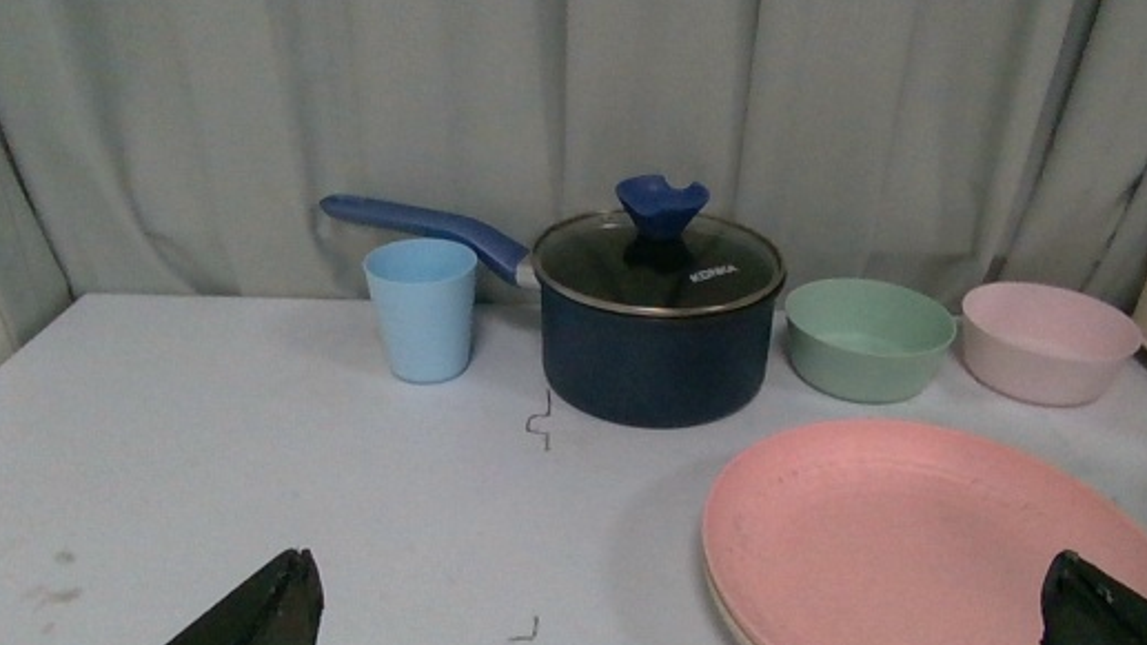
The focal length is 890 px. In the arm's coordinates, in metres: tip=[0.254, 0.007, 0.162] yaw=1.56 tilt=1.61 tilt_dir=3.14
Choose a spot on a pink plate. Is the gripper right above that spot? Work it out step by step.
Pink plate: at (926, 570)
Going straight down, the gripper lands: below the image
Offset right in the image ≈ 0.176 m
Offset up in the image ≈ 0.277 m
Image right, in the arm's axes = (cos(yaw), sin(yaw)) = (cos(1.56), sin(1.56)) = (0.011, 1.000)
Image up, in the arm's axes = (-sin(yaw), cos(yaw)) = (-1.000, 0.011)
Move = offset right * image right + offset up * image up = 0.176 * (0.011, 1.000) + 0.277 * (-1.000, 0.011) = (-0.275, 0.179) m
New position = tip + move = (0.254, 0.007) + (-0.275, 0.179) = (-0.021, 0.186) m
Distance to move = sqrt((-0.275)^2 + 0.179^2) = 0.328 m
Lined up (within 0.02 m)? 0.328 >= 0.02, so no
